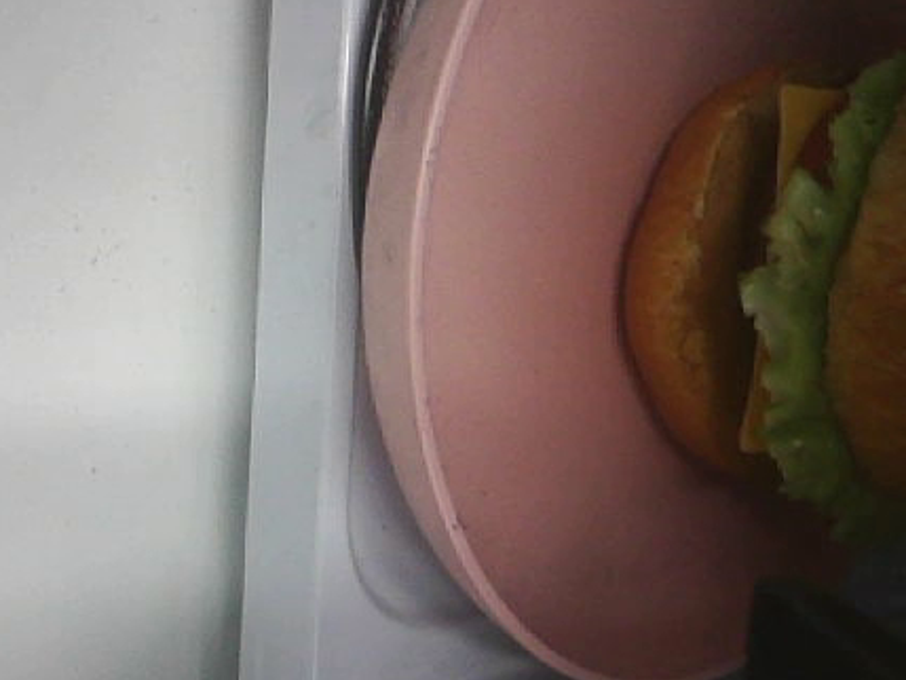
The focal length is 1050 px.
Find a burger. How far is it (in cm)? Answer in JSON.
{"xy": [824, 260], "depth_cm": 21.2}
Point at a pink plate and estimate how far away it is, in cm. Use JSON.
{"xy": [567, 41], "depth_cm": 23.5}
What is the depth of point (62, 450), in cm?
23.2
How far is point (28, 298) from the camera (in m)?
0.222
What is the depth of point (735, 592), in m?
0.274
